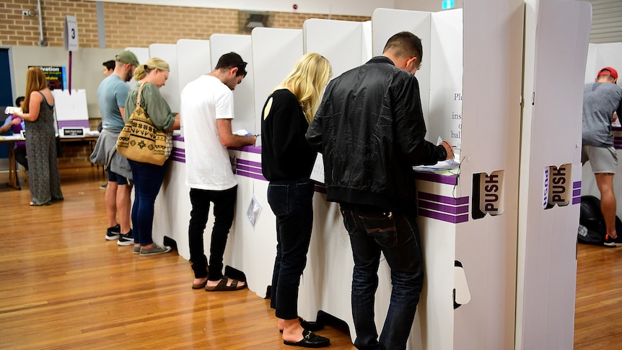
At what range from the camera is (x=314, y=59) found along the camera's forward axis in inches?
102

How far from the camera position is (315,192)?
113 inches

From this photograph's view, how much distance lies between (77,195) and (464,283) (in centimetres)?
614

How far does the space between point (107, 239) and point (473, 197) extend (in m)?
3.62

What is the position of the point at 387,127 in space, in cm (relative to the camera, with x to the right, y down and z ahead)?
(28, -18, 206)

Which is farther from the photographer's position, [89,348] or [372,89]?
[89,348]

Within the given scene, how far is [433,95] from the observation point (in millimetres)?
2764

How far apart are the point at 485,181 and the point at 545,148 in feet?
0.98

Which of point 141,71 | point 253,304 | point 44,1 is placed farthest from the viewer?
point 44,1

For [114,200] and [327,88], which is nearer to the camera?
[327,88]

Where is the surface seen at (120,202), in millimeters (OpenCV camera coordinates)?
(-1572, 226, 4602)

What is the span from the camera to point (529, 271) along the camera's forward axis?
7.67 ft

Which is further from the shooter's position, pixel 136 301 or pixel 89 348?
pixel 136 301

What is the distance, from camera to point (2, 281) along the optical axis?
12.6 feet

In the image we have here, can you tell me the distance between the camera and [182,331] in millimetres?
2922

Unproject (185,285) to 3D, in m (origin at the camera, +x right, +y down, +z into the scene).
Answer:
(-0.83, 0.72, 3.66)

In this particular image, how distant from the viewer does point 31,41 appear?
29.1 feet

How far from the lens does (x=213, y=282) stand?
3.54m

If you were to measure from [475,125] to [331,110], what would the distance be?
0.57 meters

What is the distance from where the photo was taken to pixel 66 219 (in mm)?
5770

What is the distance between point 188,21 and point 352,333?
8127mm

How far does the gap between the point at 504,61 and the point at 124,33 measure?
27.3ft

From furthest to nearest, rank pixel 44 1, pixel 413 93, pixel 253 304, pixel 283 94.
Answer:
1. pixel 44 1
2. pixel 253 304
3. pixel 283 94
4. pixel 413 93
